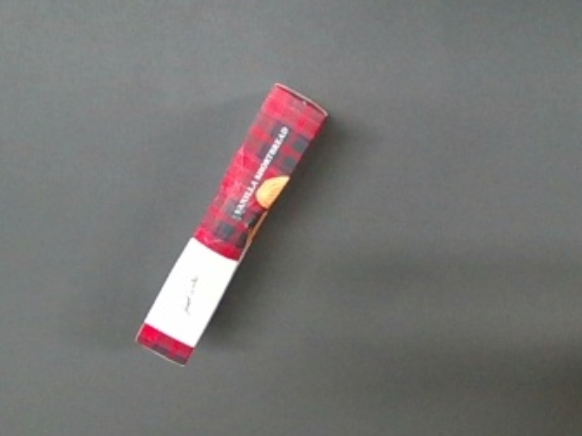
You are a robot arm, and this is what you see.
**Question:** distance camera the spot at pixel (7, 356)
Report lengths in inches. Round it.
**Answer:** About 23 inches

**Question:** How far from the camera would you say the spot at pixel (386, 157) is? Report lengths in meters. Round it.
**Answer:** About 0.55 meters

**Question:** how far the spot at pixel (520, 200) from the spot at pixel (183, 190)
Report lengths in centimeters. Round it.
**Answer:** About 28 centimeters

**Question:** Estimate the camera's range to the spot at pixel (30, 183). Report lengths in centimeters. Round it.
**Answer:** About 55 centimeters

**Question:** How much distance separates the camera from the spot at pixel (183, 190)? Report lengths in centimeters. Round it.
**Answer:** About 55 centimeters

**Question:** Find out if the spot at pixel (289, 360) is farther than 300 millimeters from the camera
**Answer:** Yes

